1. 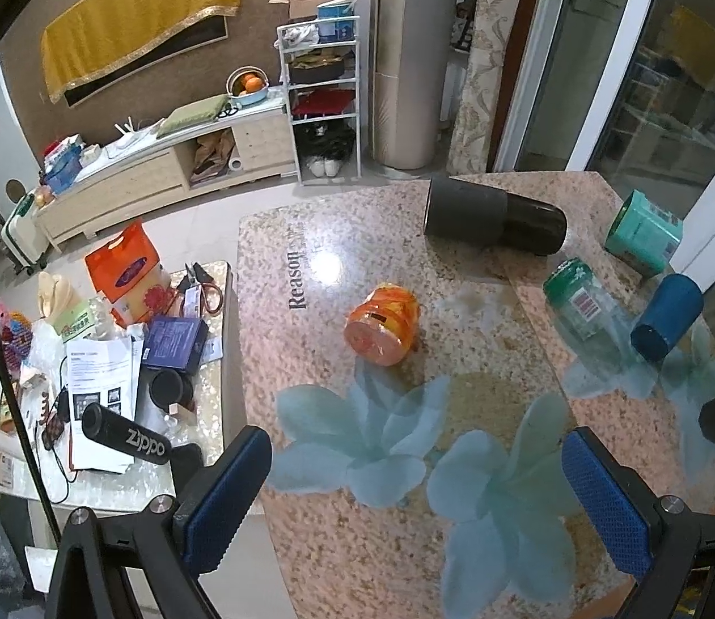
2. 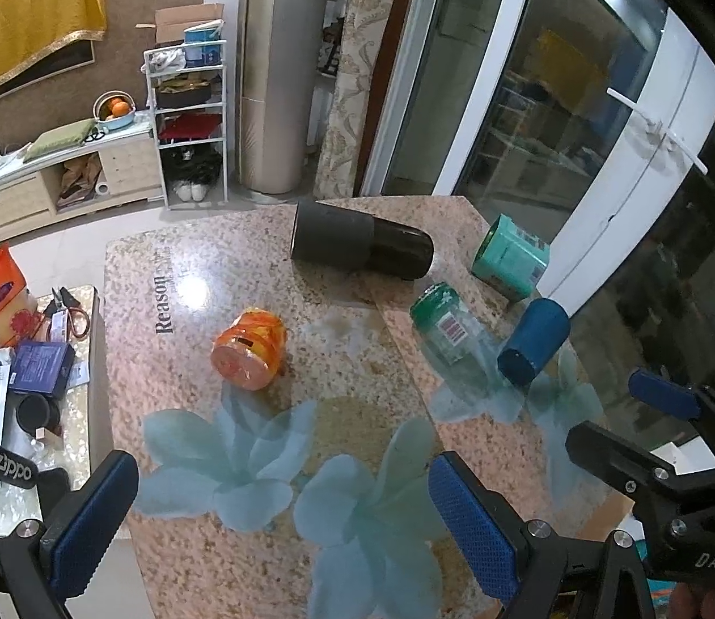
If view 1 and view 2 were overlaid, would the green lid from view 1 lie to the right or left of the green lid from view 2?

right

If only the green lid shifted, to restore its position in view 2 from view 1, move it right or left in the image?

left

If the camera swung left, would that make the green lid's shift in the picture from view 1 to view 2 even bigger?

no

